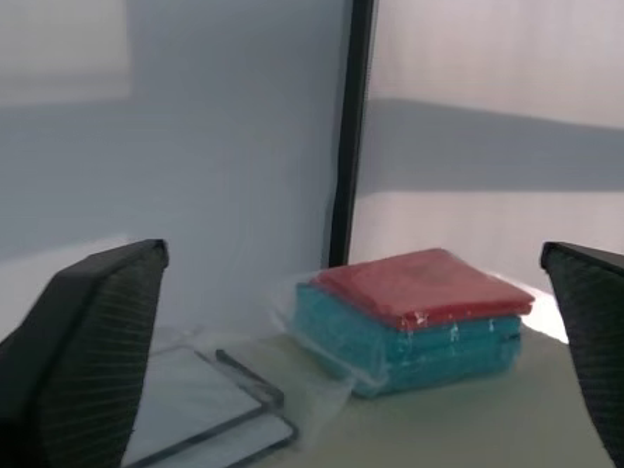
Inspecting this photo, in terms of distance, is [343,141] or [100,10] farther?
[343,141]

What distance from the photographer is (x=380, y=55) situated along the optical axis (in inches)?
35.62

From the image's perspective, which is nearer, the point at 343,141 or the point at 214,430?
the point at 214,430

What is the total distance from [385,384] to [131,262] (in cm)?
48.7

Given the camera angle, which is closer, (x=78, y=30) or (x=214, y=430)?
(x=214, y=430)

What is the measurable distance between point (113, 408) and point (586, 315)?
7.3cm

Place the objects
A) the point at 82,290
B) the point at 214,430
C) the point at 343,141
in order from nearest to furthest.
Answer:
the point at 82,290 → the point at 214,430 → the point at 343,141

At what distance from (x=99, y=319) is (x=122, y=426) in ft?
0.060

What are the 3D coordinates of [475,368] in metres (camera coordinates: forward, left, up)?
(0.608, -0.177, -0.147)

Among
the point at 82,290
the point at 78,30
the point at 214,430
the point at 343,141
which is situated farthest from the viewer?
the point at 343,141

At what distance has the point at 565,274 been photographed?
0.098 metres

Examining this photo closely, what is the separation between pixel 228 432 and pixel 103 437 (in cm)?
42.5

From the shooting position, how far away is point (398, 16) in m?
0.902

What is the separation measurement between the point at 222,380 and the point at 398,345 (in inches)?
6.79

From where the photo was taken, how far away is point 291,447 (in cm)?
47.2

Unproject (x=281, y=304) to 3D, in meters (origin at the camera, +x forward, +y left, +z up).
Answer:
(0.664, 0.036, -0.083)

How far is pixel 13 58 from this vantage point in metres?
0.609

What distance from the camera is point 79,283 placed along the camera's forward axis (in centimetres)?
7.5

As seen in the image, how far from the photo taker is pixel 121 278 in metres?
0.081

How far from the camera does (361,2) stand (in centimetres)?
88.0

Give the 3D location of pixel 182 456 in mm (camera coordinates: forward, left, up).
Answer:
(441, 103, -176)

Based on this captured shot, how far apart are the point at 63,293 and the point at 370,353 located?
48.8 centimetres

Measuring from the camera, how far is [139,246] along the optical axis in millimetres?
96
